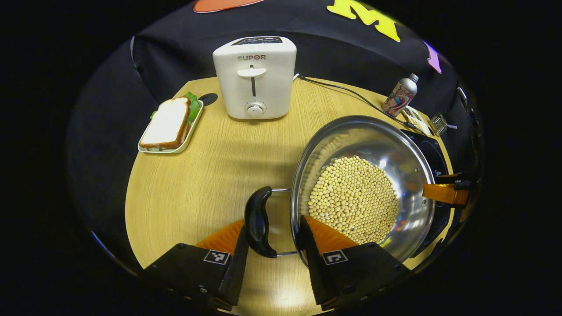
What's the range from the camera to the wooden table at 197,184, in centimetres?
The camera is 18.5 centimetres from the wooden table at 197,184.
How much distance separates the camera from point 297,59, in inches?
I'd estimate 13.5 inches.
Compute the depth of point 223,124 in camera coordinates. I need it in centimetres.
I'd estimate 23.9 centimetres.
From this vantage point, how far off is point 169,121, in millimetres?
188 millimetres or so.
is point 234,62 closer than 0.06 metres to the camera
no
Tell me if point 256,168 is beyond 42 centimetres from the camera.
no
